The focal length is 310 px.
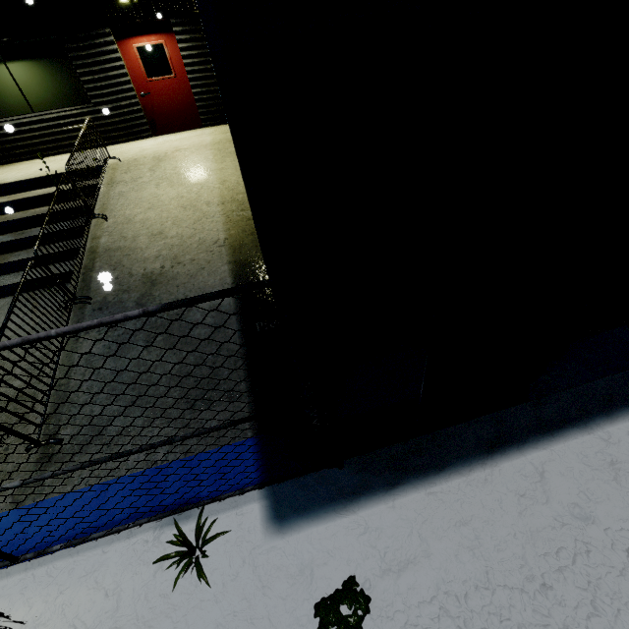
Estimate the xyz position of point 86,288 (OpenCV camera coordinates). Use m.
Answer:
(-3.50, -0.40, 4.84)

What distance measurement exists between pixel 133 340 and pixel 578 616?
487cm

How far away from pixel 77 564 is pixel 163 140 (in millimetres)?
9703

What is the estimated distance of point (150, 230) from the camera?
5629 millimetres

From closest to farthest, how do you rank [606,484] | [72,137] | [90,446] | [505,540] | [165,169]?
1. [505,540]
2. [606,484]
3. [90,446]
4. [165,169]
5. [72,137]

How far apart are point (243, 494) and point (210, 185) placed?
5.79 meters

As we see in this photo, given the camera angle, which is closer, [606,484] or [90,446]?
[606,484]

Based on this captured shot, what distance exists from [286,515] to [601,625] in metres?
2.12

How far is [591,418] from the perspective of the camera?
295cm

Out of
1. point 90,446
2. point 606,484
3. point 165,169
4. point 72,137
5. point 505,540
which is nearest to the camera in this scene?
point 505,540

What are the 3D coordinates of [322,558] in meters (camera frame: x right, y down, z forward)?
(0.06, 1.85, 2.38)

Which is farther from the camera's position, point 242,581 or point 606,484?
point 606,484

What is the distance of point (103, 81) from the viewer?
8430mm

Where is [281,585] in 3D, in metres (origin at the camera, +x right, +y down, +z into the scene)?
(-0.24, 1.98, 2.29)

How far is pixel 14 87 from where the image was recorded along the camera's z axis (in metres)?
8.18

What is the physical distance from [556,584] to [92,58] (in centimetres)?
1268

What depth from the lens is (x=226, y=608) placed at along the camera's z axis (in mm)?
2227

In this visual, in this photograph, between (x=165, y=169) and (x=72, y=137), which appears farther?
(x=72, y=137)

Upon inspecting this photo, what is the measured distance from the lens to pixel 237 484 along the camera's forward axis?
8.59 feet

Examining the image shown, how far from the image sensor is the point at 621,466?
2.60m

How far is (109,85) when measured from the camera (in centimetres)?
852

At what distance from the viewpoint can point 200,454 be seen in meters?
3.13

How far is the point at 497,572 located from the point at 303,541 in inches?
55.2
